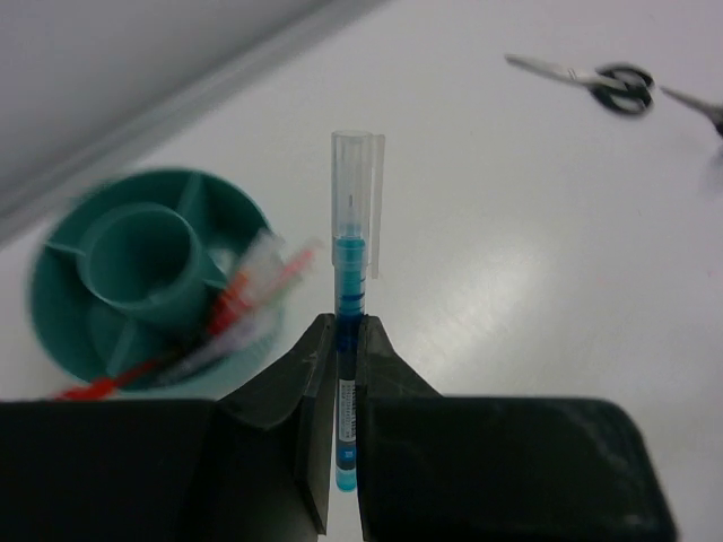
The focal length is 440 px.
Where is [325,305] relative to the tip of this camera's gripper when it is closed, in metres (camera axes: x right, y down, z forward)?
(-0.026, 0.007, 0.217)

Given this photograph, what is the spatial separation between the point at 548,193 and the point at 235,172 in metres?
0.29

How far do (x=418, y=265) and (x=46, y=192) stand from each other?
352 millimetres

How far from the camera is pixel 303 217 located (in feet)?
1.29

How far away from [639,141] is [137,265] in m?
0.48

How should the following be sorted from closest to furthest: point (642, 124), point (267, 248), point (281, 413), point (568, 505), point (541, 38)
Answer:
point (568, 505), point (281, 413), point (267, 248), point (642, 124), point (541, 38)

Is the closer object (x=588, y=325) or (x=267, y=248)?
(x=267, y=248)

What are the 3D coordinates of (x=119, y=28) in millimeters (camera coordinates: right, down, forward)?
(-221, -224, 393)

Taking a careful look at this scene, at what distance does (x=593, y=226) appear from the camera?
0.41 meters

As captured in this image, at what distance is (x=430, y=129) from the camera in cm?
43.6

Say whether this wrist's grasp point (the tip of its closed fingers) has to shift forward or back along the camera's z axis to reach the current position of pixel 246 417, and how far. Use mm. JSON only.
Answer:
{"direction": "back", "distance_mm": 81}

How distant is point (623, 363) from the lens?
0.36m

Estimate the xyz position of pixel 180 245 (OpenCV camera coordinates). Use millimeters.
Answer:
(-120, -20, 287)

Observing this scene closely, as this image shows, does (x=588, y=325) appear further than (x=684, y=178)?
No

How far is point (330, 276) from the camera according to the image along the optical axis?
375 mm

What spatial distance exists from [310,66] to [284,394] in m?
0.45

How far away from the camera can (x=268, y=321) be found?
0.25 m

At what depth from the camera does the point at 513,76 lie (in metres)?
0.47

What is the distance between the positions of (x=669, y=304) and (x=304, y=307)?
31.8 centimetres

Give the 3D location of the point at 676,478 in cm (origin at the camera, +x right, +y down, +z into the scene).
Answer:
(23.8, 15.4, 33.4)

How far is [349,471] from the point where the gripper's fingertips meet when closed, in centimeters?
6.9

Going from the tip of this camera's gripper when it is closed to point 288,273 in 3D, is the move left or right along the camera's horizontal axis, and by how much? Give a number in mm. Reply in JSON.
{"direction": "left", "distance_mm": 37}

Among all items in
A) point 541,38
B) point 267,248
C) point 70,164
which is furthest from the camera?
point 541,38

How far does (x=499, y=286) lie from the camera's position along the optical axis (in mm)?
381

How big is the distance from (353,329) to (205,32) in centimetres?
43.7

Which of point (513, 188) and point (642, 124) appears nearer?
point (513, 188)

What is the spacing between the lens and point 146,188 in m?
0.30
